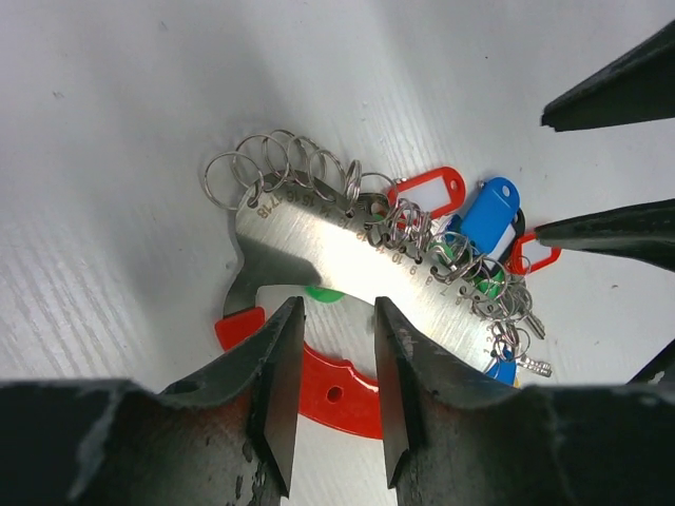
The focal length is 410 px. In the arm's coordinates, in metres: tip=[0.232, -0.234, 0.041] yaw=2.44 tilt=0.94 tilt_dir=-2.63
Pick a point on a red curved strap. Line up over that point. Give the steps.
Red curved strap: at (339, 397)
Spot straight below the gripper: (308, 296)
Gap right in the picture ≈ 0.012 m
Gap up in the picture ≈ -0.045 m
Picture right, in the arm's axes = (cos(yaw), sin(yaw)) = (cos(2.44), sin(2.44)) = (-0.764, 0.645)
Picture up, in the arm's axes = (-sin(yaw), cos(yaw)) = (-0.645, -0.764)
Move = gap right × picture right + gap up × picture up = 0.012 × (-0.764, 0.645) + (-0.045) × (-0.645, -0.764) = (0.020, 0.042) m
New position = tip + move = (0.232, -0.234) + (0.020, 0.042) = (0.252, -0.192) m
Length of the move = √(0.020² + 0.042²) = 0.047 m
Lined up already (within 0.02 m)? 0.047 ≥ 0.02, so no
